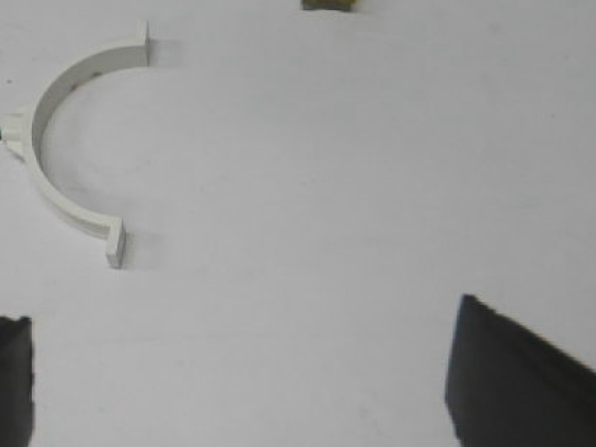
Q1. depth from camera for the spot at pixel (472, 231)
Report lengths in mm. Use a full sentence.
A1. The spot at pixel (472, 231) is at a depth of 397 millimeters.

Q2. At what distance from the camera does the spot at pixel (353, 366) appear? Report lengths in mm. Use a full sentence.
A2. From the viewpoint of this photo, the spot at pixel (353, 366) is 361 millimeters away.

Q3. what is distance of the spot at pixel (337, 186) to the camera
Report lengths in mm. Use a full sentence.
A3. The camera sees the spot at pixel (337, 186) at a depth of 401 millimeters.

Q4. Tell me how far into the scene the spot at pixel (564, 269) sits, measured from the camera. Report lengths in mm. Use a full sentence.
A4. The camera sees the spot at pixel (564, 269) at a depth of 392 millimeters.

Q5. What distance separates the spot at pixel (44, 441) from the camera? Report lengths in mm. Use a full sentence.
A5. The spot at pixel (44, 441) is at a depth of 330 millimeters.

